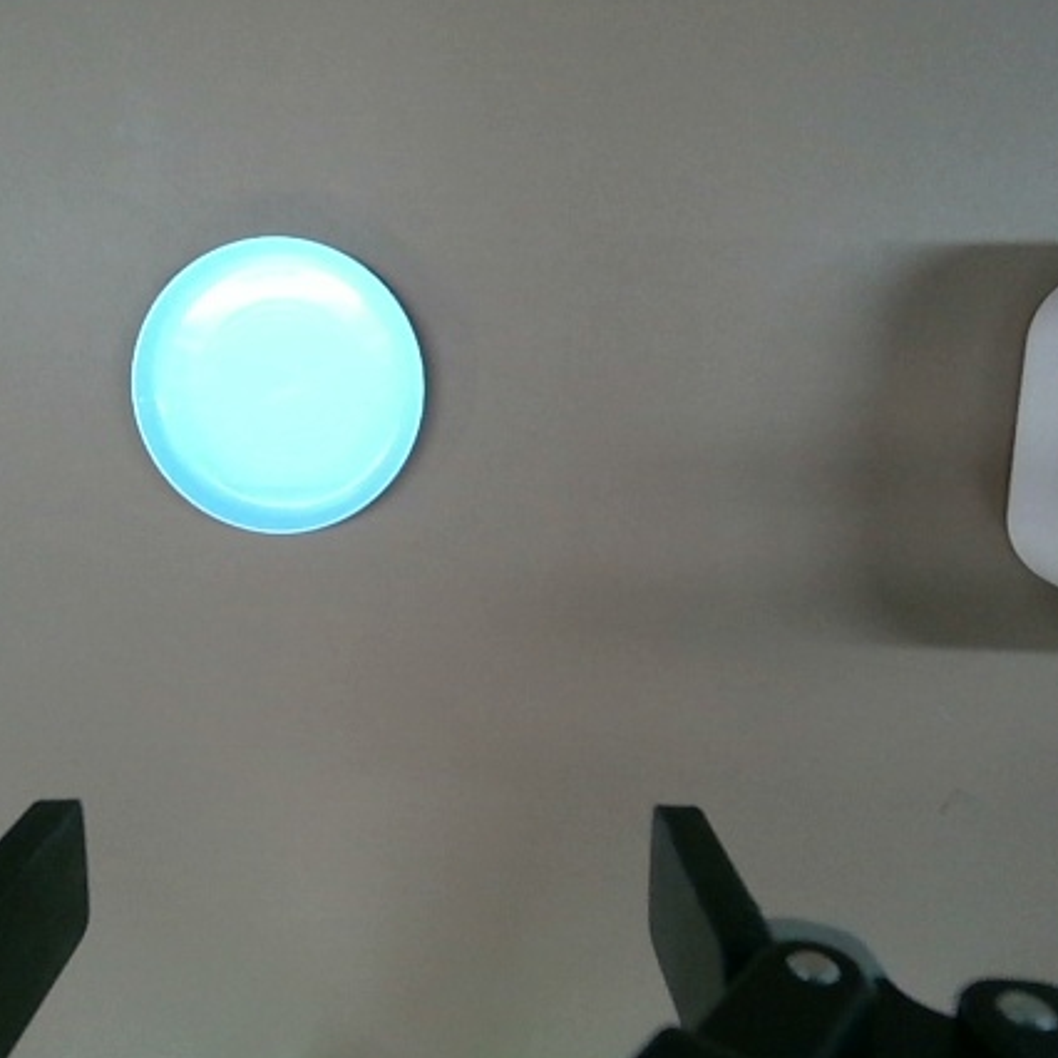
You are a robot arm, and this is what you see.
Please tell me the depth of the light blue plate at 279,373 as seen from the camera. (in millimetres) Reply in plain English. The camera is separated from the light blue plate at 279,373 by 612 millimetres.
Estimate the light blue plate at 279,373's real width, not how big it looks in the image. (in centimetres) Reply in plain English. Side to side, the width of the light blue plate at 279,373 is about 18 centimetres.
